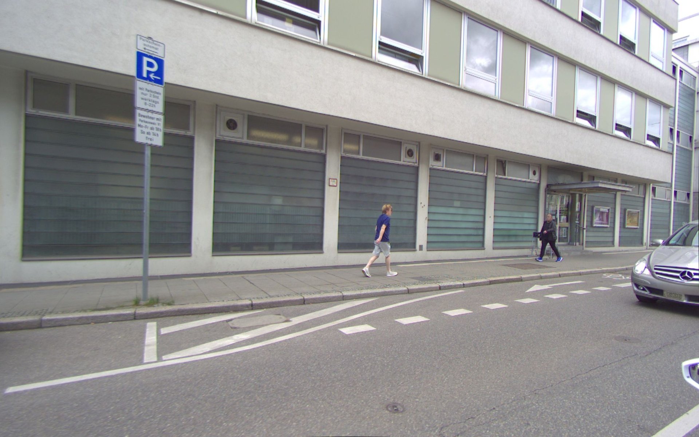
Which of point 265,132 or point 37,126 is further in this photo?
point 265,132

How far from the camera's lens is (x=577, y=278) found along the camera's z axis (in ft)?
31.5

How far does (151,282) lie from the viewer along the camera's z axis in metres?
6.97

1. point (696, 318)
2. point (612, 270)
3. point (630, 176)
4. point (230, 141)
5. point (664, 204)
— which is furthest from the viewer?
point (664, 204)

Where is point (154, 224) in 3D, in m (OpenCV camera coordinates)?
(-4.36, 0.07, 7.89)

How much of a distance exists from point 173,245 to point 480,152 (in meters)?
10.7

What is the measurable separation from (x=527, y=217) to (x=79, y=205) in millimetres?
15058

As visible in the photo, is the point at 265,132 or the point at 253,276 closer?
the point at 253,276

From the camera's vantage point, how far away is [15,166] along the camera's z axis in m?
6.62

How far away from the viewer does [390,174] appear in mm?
11226

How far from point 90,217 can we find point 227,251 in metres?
2.80

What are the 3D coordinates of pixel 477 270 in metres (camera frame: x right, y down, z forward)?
(3.44, 1.29, 9.79)

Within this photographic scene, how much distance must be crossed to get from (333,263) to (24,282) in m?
6.44

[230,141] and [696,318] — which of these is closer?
[696,318]

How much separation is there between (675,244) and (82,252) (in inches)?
473

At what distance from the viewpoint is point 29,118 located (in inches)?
265

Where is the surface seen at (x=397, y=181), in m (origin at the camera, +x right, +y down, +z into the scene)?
(1.45, -1.23, 11.50)

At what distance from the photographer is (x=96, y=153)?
23.9 feet

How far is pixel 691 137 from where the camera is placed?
78.9ft

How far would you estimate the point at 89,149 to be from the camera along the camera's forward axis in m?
7.26

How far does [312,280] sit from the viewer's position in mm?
7557

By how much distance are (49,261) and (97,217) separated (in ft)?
3.65

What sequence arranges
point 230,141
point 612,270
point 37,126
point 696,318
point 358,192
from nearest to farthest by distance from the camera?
point 696,318
point 37,126
point 230,141
point 358,192
point 612,270
